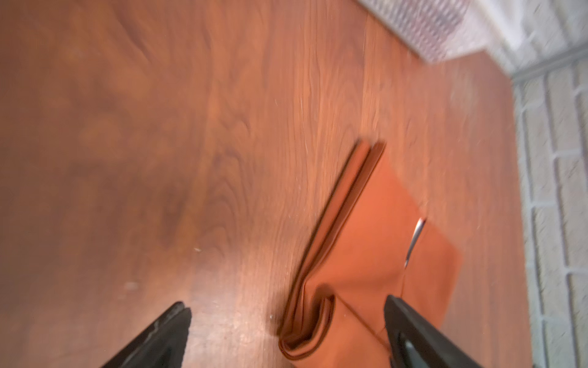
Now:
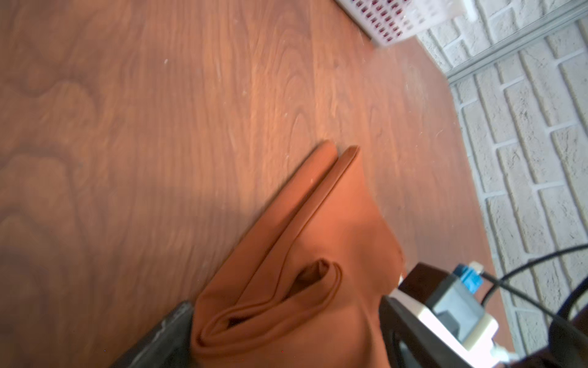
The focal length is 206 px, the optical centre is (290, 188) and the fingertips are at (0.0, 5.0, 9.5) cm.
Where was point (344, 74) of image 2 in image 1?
[388, 93]
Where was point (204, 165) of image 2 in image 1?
[291, 163]
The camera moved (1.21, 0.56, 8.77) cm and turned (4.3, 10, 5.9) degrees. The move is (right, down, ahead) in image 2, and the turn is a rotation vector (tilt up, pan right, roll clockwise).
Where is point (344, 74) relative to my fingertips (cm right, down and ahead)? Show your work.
Match in image 1: (388, 93)
Lens distortion: small
With the camera's turn undone = (388, 93) rotated by (-4.3, -10, -5.9) degrees = (336, 109)
Disparity in y = 109 - 74 = 35 px
Pixels from centre = 109 - 188 = -79 px
Depth = (focal length * move down - pixels from centre * move ahead) / disparity = (206 * 0.56 - (-79) * 8.77) / 35 = (115.36 - (-692.83)) / 35 = 808.19 / 35 = 23.1 cm
Right of the camera: about 6.1 cm
Down from the camera: about -12.0 cm
From the fingertips = (right, down, depth) - fingertips = (6.1, -12.0, 23.1) - (0.0, 5.0, 9.5) = (6.1, -17.0, 13.6) cm
Between the fingers? no
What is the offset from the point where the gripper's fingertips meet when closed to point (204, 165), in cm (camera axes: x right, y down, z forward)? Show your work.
Match in image 1: (291, 163)
Lens distortion: small
With the camera's turn undone = (291, 163) rotated by (-4.3, -10, -5.9) degrees = (253, 180)
Disparity in x = 253 - 204 = 49 px
Pixels from centre = 253 - 290 = -37 px
Depth = (focal length * move right - pixels from centre * move ahead) / disparity = (206 * 1.21 - (-37) * 8.77) / 49 = (249.26 - (-324.49)) / 49 = 573.75 / 49 = 11.7 cm
Right of the camera = (x - centre x) * depth / focal length = (204 - 290) * 11.7 / 206 = -4.9 cm
Down from the camera = (y - centre y) * depth / focal length = (165 - 188) * 11.7 / 206 = -1.3 cm
From the fingertips = (right, down, depth) - fingertips = (-4.9, -1.3, 11.7) - (0.0, 5.0, 9.5) = (-4.9, -6.3, 2.2) cm
Between the fingers? no
